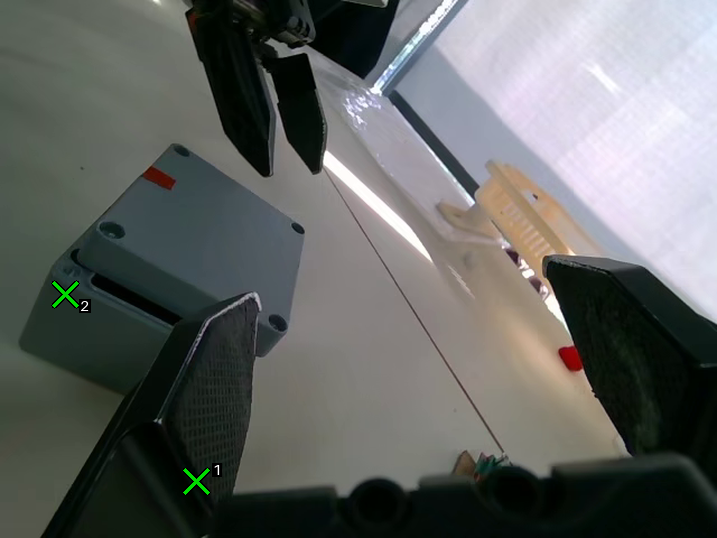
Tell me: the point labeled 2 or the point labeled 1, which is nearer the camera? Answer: Looks like the point labeled 1.
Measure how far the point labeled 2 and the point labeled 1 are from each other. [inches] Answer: About 3.3 in apart.
